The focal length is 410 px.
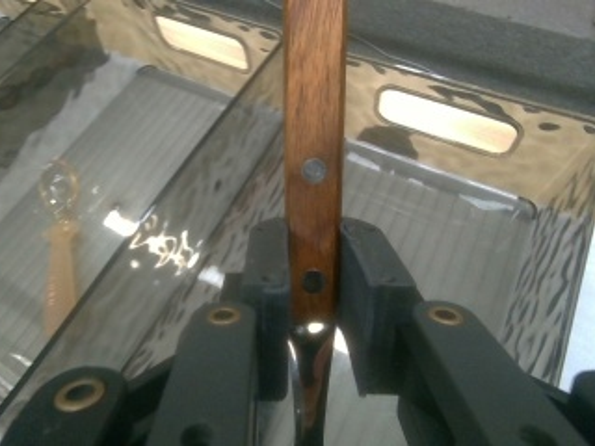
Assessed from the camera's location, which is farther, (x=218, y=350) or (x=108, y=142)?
(x=108, y=142)

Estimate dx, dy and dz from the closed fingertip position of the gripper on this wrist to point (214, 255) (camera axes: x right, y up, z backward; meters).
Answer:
(-0.044, -0.009, -0.086)

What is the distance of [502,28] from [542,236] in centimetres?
134.4

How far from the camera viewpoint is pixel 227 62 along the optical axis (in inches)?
11.87

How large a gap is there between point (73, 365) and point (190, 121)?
0.201m

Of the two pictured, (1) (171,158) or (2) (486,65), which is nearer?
(1) (171,158)

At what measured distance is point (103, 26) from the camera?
30.4 cm

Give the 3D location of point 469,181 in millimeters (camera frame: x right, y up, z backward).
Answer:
(115, 28, -278)

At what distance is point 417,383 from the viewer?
0.219 feet

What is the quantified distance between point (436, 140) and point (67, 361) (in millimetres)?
243

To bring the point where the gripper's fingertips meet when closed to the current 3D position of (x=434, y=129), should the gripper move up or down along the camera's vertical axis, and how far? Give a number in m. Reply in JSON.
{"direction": "up", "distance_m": 0.066}

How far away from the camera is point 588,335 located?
235 mm

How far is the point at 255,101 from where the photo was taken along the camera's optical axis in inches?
9.79

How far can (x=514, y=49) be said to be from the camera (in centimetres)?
126.8

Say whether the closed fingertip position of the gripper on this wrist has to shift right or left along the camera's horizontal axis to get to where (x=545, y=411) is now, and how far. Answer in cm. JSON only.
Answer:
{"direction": "right", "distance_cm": 2.7}

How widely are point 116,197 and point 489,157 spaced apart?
25.4cm

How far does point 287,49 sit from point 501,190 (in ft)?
0.768

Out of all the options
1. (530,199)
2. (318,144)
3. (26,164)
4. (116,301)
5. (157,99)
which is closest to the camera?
(318,144)

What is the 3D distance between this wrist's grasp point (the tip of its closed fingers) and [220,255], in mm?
102

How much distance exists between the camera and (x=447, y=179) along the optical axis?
282 millimetres

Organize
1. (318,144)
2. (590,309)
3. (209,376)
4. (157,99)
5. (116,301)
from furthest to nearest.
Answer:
(157,99)
(590,309)
(116,301)
(318,144)
(209,376)

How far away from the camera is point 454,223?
26.9 centimetres

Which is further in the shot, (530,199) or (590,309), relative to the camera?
(530,199)

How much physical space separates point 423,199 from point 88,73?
0.274 m

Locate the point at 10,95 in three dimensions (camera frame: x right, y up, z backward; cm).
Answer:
(-19.1, 8.5, -25.8)

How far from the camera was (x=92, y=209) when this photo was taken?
0.286m

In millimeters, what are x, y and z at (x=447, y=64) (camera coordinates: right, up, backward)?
(455, 486, -1254)
